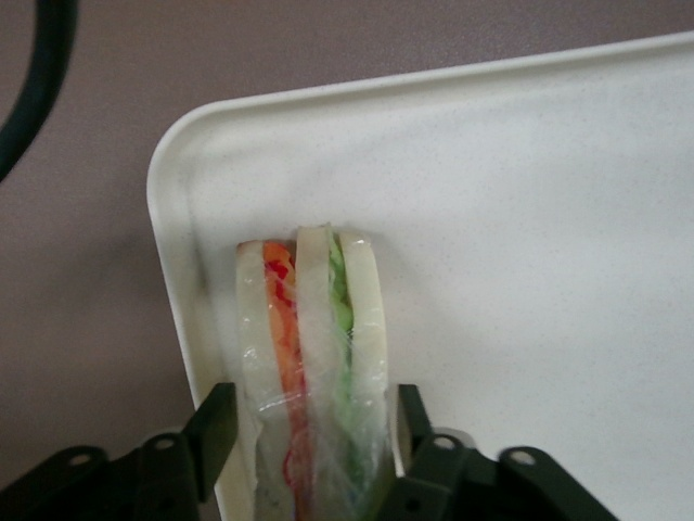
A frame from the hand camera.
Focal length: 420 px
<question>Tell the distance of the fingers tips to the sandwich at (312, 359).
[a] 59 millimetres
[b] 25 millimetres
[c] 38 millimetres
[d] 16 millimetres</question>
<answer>[c] 38 millimetres</answer>
